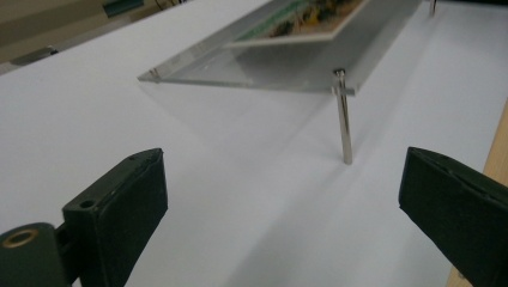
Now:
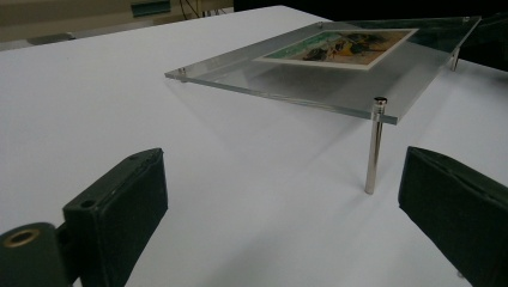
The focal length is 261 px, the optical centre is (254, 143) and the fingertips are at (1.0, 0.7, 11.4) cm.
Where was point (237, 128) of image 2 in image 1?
[216, 120]
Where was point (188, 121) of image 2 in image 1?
[168, 121]
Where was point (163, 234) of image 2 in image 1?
[162, 235]
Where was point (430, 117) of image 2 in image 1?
[407, 73]
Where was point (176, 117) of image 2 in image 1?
[156, 120]
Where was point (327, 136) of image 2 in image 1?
[304, 113]
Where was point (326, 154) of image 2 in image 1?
[304, 132]
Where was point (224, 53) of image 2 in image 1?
[194, 44]
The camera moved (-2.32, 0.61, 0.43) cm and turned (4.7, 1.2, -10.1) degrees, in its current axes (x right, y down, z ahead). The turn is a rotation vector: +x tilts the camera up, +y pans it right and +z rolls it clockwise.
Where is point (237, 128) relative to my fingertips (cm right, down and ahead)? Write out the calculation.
Match in image 1: (216, 120)
Lens distortion: small
Without the rotation = (216, 120) rotated by (-4.7, -1.2, 10.1) degrees = (213, 135)
Parallax in x = 213 - 237 = -24 px
Pixels from centre = 213 - 254 = -41 px
Depth = (focal length · move right - pixels from centre · move ahead) / parallax = (261 · (-2.32) - (-41) · 0.43) / (-24) = (-605.52 - (-17.63)) / (-24) = -587.89 / (-24) = 24.5 cm
Right of the camera = (x - centre x) · depth / focal length = (237 - 254) · 24.5 / 261 = -1.6 cm
Down from the camera = (y - centre y) · depth / focal length = (128 - 143) · 24.5 / 261 = -1.4 cm
From the fingertips = (right, down, depth) - fingertips = (-1.6, -1.4, 24.5) - (1.0, 0.7, 11.4) = (-2.6, -2.1, 13.1) cm
If I closed now, would that point be between the fingertips? no
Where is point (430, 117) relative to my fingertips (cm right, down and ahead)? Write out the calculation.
Match in image 1: (407, 73)
Lens distortion: small
Without the rotation = (407, 73) rotated by (-4.7, -1.2, 10.1) degrees = (405, 123)
Parallax in x = 405 - 430 = -25 px
Pixels from centre = 405 - 254 = 151 px
Depth = (focal length · move right - pixels from centre · move ahead) / parallax = (261 · (-2.32) - 151 · 0.43) / (-25) = (-605.52 - 64.93) / (-25) = -670.45 / (-25) = 26.8 cm
Right of the camera ≈ 18.3 cm
Down from the camera ≈ -2.7 cm
From the fingertips = (right, down, depth) - fingertips = (18.3, -2.7, 26.8) - (1.0, 0.7, 11.4) = (17.3, -3.4, 15.4) cm
If I closed now, would that point be between the fingertips? no
